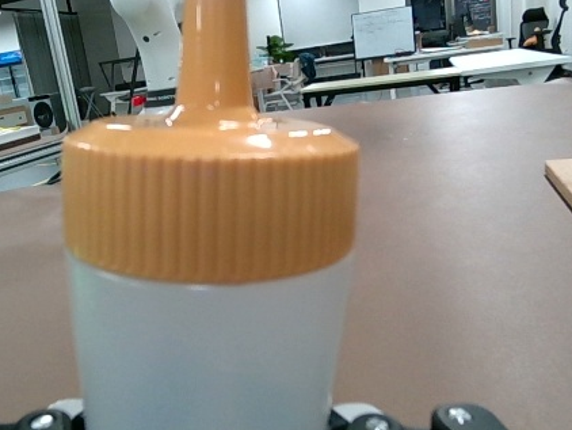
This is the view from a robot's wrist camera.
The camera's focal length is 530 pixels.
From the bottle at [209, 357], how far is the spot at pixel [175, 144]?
3.2 centimeters.
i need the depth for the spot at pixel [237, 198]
7.5 centimeters.
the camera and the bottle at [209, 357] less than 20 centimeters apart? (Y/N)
Y.
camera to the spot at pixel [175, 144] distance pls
7.5 centimeters.
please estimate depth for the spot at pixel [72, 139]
8.1 centimeters.
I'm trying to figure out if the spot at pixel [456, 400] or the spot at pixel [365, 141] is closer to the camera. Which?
The spot at pixel [456, 400].
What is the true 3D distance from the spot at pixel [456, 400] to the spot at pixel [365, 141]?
76.9 centimeters.
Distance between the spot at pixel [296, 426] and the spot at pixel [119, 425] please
2.9 centimeters.
